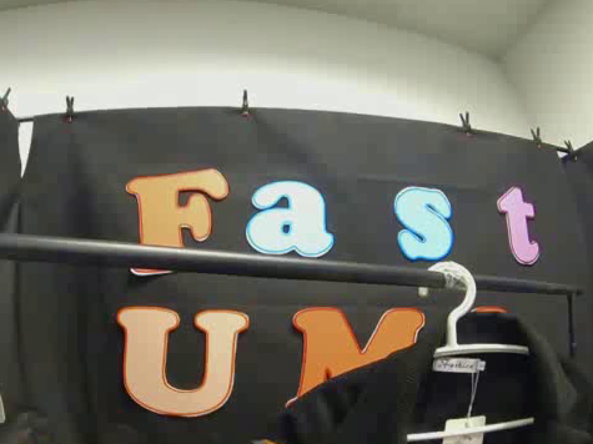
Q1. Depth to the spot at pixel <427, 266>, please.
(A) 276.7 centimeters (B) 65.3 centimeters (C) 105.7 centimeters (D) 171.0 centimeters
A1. C

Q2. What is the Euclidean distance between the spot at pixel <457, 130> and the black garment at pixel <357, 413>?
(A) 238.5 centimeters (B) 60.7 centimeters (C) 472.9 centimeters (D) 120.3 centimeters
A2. D

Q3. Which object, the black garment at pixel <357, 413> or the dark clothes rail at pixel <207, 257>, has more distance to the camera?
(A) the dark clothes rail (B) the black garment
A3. B

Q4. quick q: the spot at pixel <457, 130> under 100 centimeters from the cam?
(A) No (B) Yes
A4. A

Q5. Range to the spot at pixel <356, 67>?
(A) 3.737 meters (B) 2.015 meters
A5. B

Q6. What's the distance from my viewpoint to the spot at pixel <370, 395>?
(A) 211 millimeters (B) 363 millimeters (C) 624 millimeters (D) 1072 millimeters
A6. B

